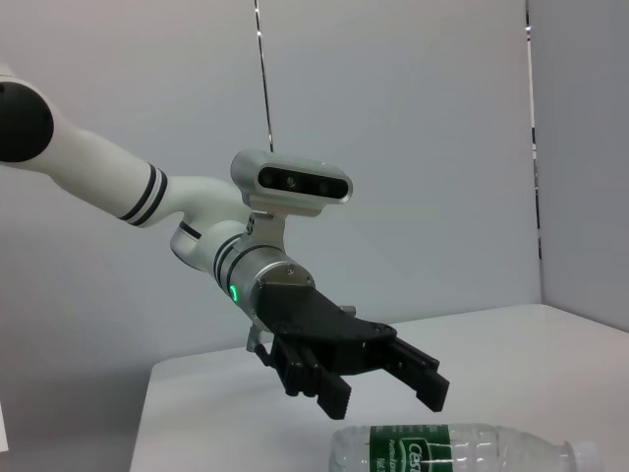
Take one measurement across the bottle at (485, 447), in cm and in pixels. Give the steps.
Physical size ≈ 17.3 cm
Opposite edges: (331, 447), (596, 447)
Size in the image = 596 - 331 = 265 px
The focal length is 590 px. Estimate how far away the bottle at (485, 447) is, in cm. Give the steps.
Distance = focal length × physical size / size in the image = 590 × 17.3 / 265 = 38.5 cm
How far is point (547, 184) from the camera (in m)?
0.896
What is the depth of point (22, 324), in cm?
79.4
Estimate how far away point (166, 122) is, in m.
0.803
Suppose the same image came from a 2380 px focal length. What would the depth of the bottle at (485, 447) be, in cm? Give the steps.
Distance = focal length × physical size / size in the image = 2380 × 17.3 / 265 = 155.4 cm
